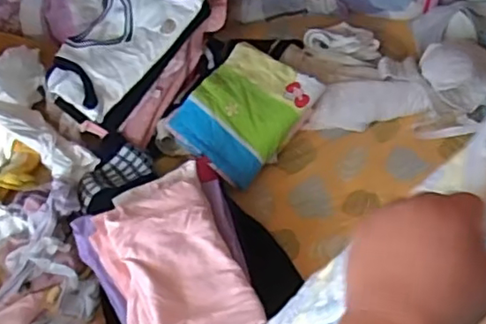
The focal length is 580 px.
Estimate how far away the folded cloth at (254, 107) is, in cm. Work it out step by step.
Edges: (307, 75), (225, 180)
Real size ≈ 25.5 cm
Apparent size = √((307 - 225)² + (180 - 75)²) = 133 px
Distance from the camera = focal length × real size / apparent size = 580 × 25.5 / 133 = 111.2 cm
